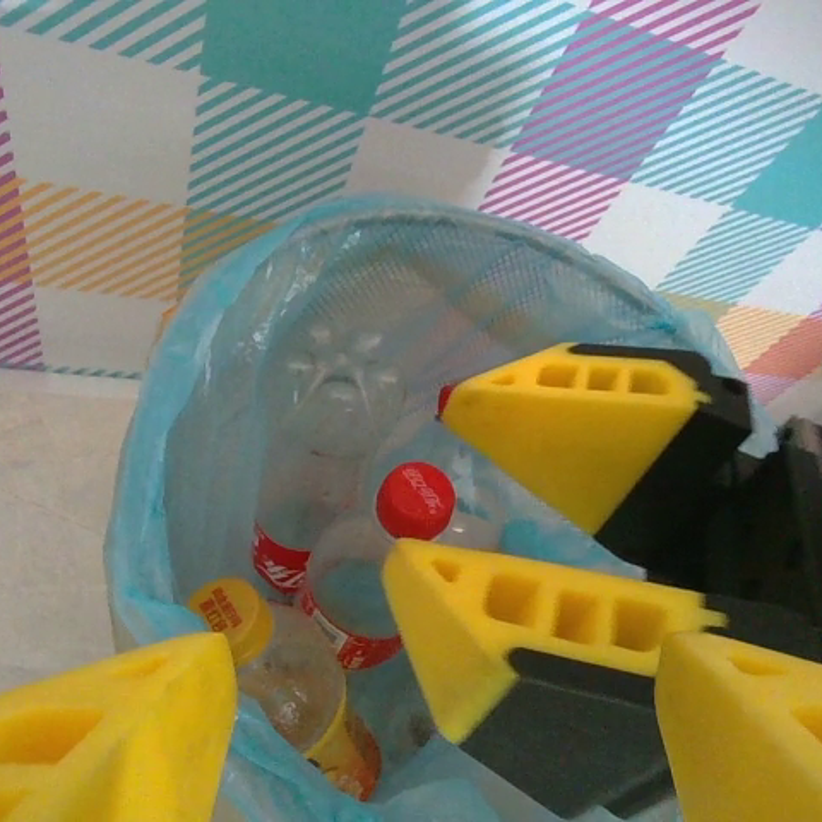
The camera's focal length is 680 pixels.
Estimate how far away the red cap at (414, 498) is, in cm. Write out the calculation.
Actual size ≈ 3.1 cm
Opposite edges: (375, 496), (454, 502)
Size in the image = √((454 - 375)² + (502 - 496)²) = 79 px
Distance from the camera = focal length · actual size / size in the image = 680 · 3.1 / 79 = 26.7 cm
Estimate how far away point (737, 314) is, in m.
0.583
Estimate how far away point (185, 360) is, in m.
0.209
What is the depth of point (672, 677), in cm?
8.8
